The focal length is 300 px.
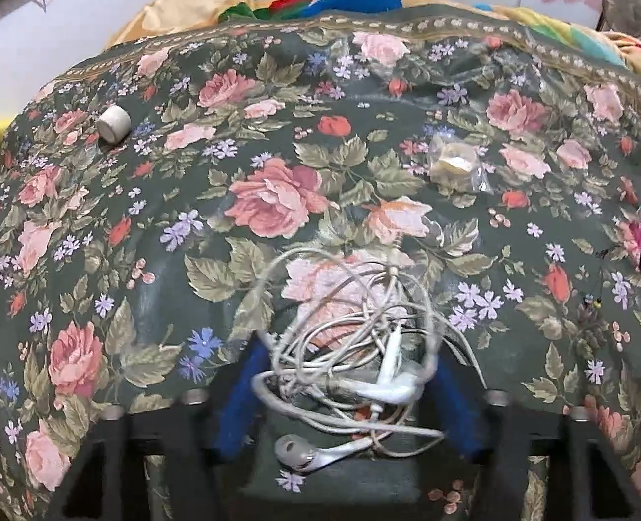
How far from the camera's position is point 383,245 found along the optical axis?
5.64 inches

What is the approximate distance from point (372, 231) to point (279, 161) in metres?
0.08

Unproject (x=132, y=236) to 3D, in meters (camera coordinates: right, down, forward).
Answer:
(-0.117, -0.015, 0.161)

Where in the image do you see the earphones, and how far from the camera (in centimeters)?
[346, 363], 11.5 centimeters

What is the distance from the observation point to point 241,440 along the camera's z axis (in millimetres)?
74

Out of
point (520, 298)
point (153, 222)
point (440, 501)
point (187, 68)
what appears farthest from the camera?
point (187, 68)

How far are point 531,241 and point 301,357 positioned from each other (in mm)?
138

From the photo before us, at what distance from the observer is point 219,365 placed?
0.382 feet

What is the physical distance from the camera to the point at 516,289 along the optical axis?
0.13 meters

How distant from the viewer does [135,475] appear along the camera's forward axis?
5.2cm

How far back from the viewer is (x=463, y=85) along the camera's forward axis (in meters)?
0.21

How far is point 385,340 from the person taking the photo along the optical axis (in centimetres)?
11.7

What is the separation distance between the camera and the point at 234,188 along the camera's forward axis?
0.564 feet

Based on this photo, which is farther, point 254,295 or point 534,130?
point 534,130

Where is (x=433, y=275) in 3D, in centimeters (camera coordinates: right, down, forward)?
(5.2, 0.7, 13.3)

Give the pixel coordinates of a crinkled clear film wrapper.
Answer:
(457,166)

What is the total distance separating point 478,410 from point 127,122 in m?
0.34

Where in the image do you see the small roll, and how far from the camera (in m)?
(113, 124), 0.216 m

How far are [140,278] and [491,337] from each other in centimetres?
17.7

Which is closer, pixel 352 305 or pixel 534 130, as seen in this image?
pixel 352 305
